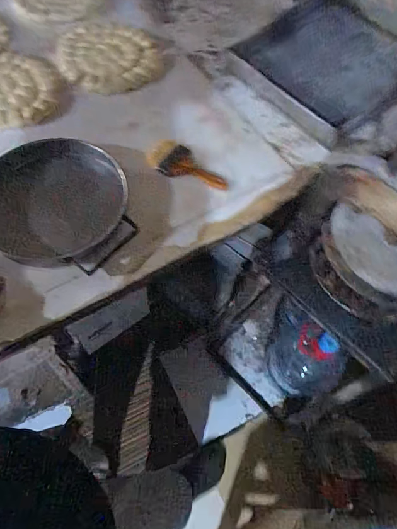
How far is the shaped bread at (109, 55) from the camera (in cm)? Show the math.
Edge pixels: (54, 60), (165, 60)
Actual span across the line of sight: about 32.2 cm
Span in pixels = 165 - 54 = 111 px
Focal length: about 350 px
Distance = focal length * actual span / span in pixels = 350 * 32.2 / 111 = 101.5 cm
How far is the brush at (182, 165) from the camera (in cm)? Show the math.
Edge pixels: (149, 152), (228, 187)
Actual span across the line of sight: about 21.0 cm
Span in pixels = sqrt((228 - 149)^2 + (187 - 152)^2) = 86 px
Distance = focal length * actual span / span in pixels = 350 * 21.0 / 86 = 85.5 cm
